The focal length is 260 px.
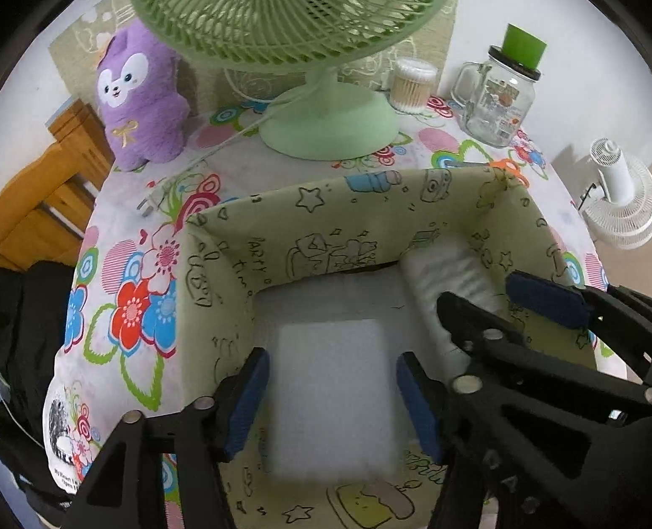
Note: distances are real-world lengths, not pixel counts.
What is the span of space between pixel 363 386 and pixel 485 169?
13.8 cm

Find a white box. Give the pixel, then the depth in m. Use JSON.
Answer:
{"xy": [333, 397], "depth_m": 0.117}

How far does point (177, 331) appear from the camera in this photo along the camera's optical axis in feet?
0.29

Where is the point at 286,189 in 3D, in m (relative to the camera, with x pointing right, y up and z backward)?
(-0.018, 0.035, -0.115)

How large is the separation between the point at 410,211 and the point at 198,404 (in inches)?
5.23

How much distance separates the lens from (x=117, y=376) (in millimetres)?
165

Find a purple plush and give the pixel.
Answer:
(139, 103)

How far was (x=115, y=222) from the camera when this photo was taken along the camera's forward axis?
24.1 centimetres

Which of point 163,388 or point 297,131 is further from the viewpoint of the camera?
point 297,131

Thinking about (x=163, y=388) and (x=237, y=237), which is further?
(x=163, y=388)

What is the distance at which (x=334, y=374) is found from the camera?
12.4cm

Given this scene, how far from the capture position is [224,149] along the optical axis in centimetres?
27.9

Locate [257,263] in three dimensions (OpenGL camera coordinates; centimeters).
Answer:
(-4.1, 0.1, -15.1)

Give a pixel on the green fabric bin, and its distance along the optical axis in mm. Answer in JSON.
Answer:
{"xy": [328, 212], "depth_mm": 124}

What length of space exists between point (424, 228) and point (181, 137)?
0.32m

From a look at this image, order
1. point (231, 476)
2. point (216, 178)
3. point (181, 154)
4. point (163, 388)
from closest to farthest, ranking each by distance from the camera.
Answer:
point (231, 476) < point (163, 388) < point (216, 178) < point (181, 154)

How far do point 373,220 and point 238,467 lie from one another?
139 millimetres

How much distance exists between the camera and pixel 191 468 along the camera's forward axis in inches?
1.62

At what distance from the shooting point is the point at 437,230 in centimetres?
15.5

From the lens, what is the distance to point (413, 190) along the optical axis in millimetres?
122
